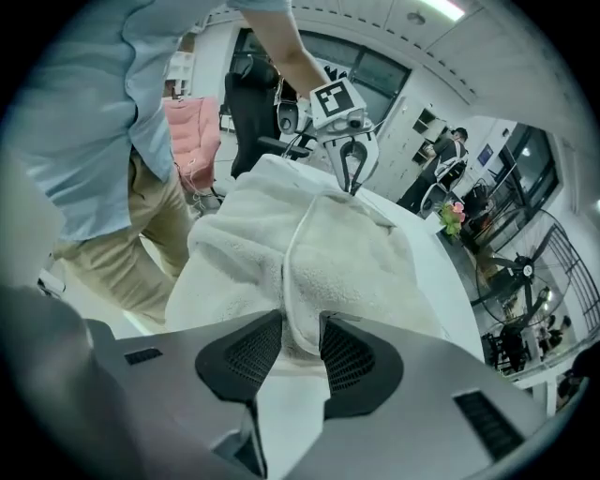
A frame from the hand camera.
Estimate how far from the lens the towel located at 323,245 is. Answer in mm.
184 millimetres
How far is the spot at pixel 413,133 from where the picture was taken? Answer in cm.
152.1 centimetres
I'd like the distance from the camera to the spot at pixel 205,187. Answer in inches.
37.3 inches
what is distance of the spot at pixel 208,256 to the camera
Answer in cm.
14.5 centimetres
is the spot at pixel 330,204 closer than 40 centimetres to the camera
Yes
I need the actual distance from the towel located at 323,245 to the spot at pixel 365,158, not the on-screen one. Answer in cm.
17.1 centimetres
